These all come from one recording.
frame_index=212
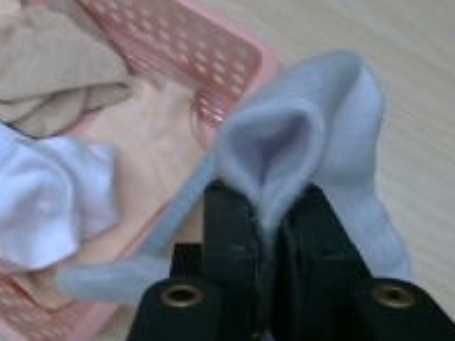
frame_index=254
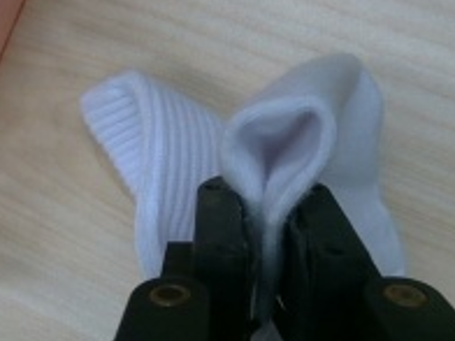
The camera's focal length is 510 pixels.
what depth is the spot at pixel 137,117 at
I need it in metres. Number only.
0.151
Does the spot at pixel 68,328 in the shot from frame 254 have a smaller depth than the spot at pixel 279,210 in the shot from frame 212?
nope
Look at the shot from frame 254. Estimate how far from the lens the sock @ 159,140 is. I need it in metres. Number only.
0.136
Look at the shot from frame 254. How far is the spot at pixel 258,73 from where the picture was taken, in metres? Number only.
0.170
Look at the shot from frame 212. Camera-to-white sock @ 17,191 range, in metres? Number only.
0.293
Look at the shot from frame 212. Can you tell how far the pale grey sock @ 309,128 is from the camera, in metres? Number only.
0.094
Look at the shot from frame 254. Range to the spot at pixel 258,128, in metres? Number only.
0.099
